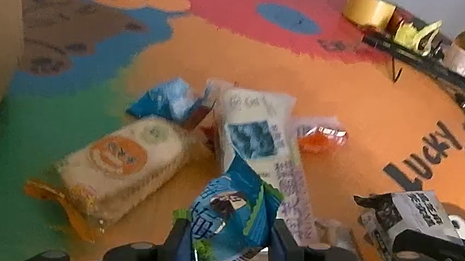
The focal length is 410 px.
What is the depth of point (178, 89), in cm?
26.2
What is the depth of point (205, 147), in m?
0.254
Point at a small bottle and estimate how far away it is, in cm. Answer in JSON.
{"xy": [464, 51], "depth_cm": 56.9}
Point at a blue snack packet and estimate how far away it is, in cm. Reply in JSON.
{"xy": [234, 214], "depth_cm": 14.6}
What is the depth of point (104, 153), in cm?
20.9
